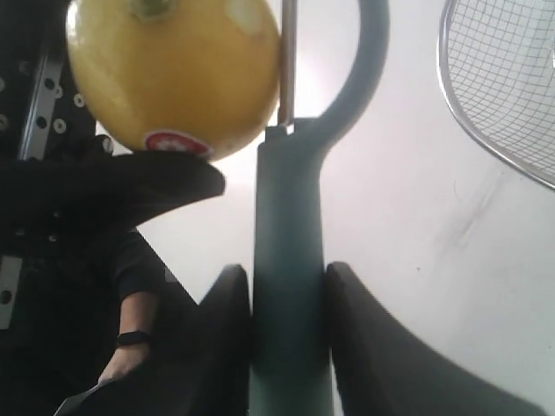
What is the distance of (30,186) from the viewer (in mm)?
129

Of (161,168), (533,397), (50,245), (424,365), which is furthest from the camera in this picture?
(533,397)

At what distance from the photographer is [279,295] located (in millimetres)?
97

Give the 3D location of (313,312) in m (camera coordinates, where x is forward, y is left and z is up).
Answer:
(0.097, -0.008, -0.023)

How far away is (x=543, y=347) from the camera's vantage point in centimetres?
27.1

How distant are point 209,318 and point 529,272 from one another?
26.3cm

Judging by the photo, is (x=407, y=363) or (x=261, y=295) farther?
(x=261, y=295)

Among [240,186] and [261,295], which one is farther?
[240,186]

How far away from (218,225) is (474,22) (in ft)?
1.249

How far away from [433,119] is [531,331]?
0.170 metres

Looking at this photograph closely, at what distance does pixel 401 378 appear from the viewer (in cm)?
6.6

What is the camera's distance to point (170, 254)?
2.180ft

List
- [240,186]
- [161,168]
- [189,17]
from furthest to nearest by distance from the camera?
[240,186], [161,168], [189,17]

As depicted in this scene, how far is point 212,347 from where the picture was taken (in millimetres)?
79

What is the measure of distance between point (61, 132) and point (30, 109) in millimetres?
13

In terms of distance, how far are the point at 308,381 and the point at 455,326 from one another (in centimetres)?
25.6

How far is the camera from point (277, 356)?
9.4 cm

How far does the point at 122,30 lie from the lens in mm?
96

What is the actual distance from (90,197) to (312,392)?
85 millimetres

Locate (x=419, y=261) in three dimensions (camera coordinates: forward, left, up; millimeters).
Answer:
(343, -111, -42)

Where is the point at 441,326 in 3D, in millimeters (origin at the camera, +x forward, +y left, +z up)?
(322, -119, -86)

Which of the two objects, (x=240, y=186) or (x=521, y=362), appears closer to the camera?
(x=521, y=362)

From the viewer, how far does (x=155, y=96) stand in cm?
10.1
